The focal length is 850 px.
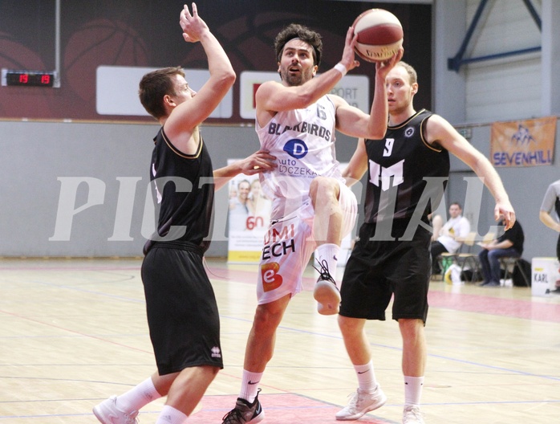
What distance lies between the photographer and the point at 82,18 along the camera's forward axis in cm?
1973

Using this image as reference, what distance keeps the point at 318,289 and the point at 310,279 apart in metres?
10.8

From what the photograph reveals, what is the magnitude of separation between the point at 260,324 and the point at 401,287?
785 millimetres

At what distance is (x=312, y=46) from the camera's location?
455 centimetres

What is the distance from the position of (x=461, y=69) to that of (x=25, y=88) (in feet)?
34.5

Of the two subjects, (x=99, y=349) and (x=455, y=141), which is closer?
(x=455, y=141)

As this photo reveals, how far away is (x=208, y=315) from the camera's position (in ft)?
11.6

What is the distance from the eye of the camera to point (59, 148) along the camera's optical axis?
20.2 metres

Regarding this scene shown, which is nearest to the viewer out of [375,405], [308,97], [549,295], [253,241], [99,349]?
[308,97]

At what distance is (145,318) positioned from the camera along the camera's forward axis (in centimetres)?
947

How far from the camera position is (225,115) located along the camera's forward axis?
2075 centimetres

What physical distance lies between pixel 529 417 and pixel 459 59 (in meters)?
17.1

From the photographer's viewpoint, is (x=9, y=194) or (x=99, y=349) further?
(x=9, y=194)

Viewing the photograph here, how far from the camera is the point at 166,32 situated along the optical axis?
20250 millimetres

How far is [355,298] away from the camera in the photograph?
4.70m

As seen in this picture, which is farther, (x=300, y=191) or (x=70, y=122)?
(x=70, y=122)

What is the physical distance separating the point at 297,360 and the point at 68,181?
14.5 meters

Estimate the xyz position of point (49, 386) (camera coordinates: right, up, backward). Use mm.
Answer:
(-1484, -1123, -5438)

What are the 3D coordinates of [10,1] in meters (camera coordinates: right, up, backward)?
(-6.15, 4.81, -19.31)

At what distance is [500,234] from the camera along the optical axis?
49.9 ft

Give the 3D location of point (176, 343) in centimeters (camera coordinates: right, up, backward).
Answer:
(-43, -54, -350)

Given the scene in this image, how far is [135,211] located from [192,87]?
3511 millimetres

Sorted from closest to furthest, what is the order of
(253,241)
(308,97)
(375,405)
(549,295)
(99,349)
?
(308,97)
(375,405)
(99,349)
(549,295)
(253,241)
